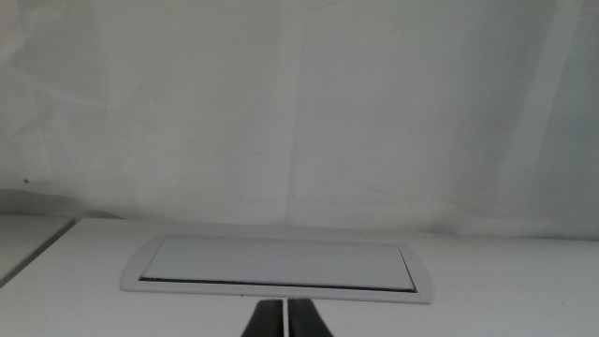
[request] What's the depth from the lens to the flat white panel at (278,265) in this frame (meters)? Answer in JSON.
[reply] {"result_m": 0.494}
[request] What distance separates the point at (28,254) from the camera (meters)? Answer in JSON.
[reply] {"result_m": 0.504}
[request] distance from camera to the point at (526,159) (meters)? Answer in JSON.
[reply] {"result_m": 0.539}
